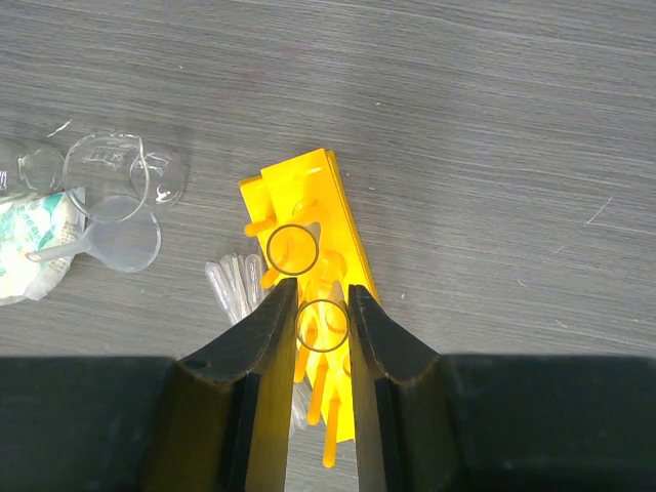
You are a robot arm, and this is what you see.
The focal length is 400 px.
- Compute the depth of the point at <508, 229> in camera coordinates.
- 0.316 m
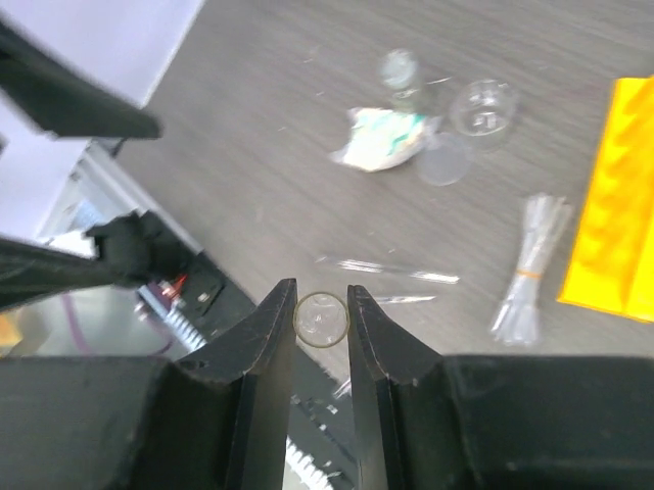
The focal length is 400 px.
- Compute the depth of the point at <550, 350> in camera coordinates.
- 0.412 m
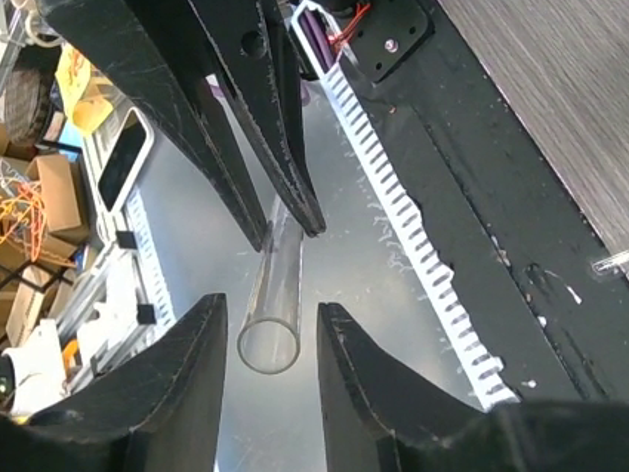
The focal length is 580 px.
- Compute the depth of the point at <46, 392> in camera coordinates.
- 0.863 m
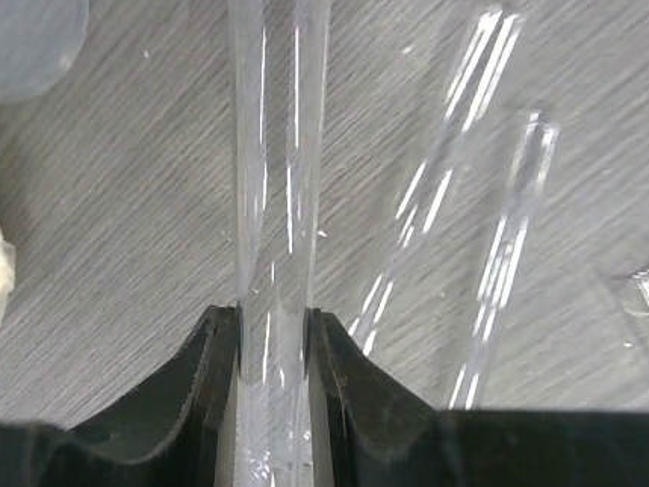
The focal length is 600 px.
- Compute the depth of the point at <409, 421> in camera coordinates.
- 0.077 m
